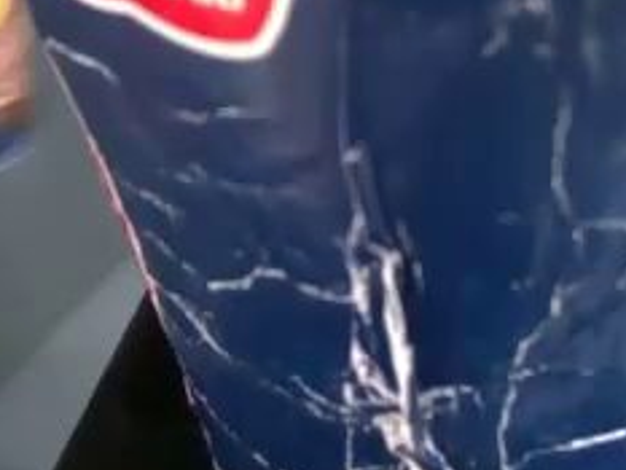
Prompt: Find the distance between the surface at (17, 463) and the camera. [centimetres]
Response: 28.7

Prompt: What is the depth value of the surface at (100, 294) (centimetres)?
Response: 33.7

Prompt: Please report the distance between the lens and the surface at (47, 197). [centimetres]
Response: 36.7

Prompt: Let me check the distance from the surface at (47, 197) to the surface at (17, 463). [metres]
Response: 0.121

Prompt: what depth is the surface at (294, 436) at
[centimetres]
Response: 6.1

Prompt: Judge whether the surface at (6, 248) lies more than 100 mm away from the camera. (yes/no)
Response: Yes.

